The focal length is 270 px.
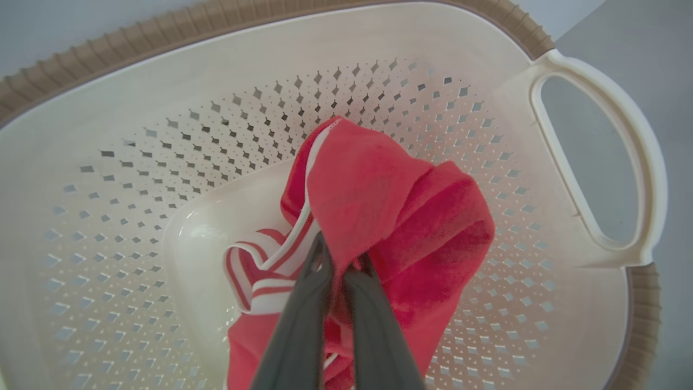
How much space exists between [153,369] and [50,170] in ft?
0.452

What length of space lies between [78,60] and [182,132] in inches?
2.08

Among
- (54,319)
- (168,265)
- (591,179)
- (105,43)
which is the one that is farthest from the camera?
(591,179)

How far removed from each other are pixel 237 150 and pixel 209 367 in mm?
163

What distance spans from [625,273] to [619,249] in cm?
1.1

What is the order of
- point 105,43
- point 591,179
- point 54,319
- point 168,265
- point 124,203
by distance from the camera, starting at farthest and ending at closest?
point 591,179
point 168,265
point 124,203
point 54,319
point 105,43

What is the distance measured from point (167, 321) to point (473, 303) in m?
0.220

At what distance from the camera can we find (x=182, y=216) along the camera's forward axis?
20.2cm

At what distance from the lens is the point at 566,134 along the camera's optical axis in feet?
0.897

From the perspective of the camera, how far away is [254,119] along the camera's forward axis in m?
0.158

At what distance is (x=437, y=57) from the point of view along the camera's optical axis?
0.143 meters

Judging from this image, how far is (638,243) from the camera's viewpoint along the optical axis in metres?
0.107

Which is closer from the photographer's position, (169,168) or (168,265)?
(169,168)

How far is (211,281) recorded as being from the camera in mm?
206

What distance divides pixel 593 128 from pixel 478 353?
0.276m

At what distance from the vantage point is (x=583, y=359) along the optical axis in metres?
0.121

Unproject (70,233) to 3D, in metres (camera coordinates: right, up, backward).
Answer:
(-0.146, -0.023, -0.135)

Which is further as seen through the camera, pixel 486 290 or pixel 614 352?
pixel 486 290

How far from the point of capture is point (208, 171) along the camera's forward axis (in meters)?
0.180

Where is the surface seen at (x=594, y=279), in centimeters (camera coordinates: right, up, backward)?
(12.0, -4.3, -12.4)

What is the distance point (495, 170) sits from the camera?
0.525 ft

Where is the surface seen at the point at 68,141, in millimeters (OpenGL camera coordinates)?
(-121, 21, -110)

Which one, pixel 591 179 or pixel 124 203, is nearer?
pixel 124 203
